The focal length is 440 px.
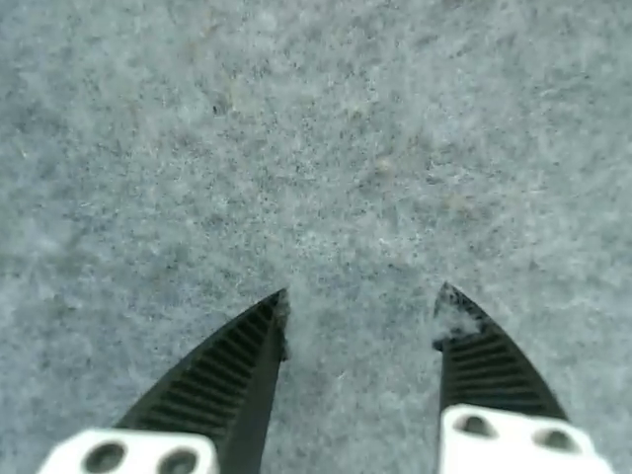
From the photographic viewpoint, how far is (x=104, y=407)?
13.5 centimetres

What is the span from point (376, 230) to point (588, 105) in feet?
0.230

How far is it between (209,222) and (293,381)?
5.3cm

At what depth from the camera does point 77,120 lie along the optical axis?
0.456 feet

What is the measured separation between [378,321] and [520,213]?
0.051 m

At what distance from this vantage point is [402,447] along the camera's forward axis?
0.420 ft

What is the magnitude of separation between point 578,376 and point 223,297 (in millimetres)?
104

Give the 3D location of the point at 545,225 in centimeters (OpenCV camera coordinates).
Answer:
(6.6, -0.3, 12.8)

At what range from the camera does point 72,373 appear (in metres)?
0.136

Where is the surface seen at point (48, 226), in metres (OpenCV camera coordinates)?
(-0.082, -0.003, 0.138)

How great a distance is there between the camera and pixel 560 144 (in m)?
0.129

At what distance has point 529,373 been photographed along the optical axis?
0.297 ft

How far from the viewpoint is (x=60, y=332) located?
0.448ft

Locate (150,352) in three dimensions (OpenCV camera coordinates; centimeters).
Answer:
(-4.9, 3.5, 13.5)

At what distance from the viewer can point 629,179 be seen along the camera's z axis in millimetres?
127

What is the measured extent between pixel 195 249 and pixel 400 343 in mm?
67

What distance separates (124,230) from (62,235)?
2.0 centimetres

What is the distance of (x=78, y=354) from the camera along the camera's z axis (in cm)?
13.6
